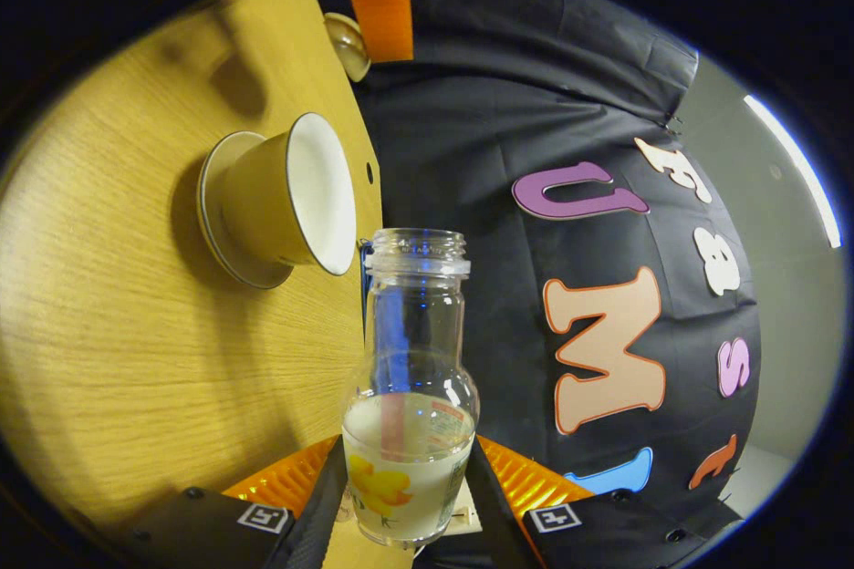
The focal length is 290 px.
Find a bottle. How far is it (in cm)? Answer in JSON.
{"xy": [412, 399], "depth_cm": 9.0}
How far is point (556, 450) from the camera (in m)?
0.481
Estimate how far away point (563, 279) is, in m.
0.535
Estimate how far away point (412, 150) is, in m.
0.631
